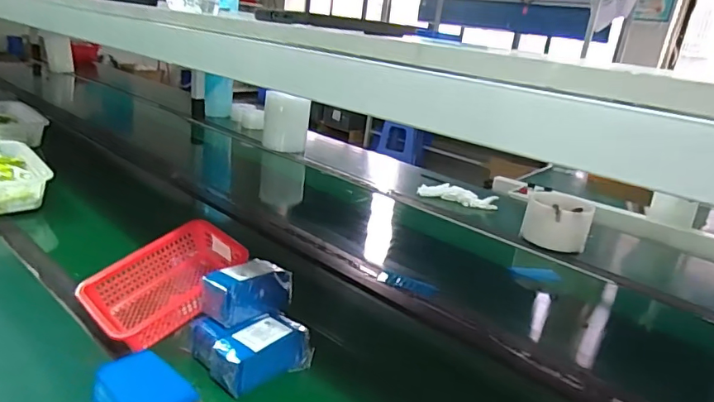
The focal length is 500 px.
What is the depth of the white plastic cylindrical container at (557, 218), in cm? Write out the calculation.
Endpoints: (524, 213), (590, 230)
Physical size ≈ 17.3 cm
Size in pixels = √((590 - 524)² + (230 - 213)²) = 68 px
Depth = focal length × physical size / size in pixels = 500 × 17.3 / 68 = 127.2 cm
